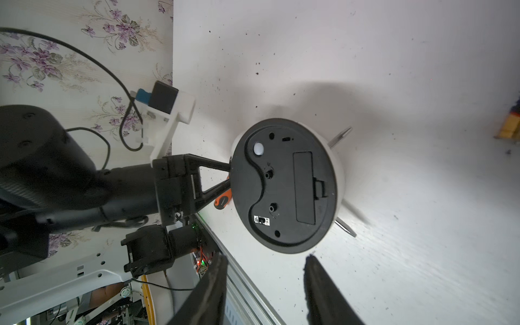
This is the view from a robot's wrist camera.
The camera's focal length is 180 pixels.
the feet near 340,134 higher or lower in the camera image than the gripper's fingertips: higher
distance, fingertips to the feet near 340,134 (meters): 0.139
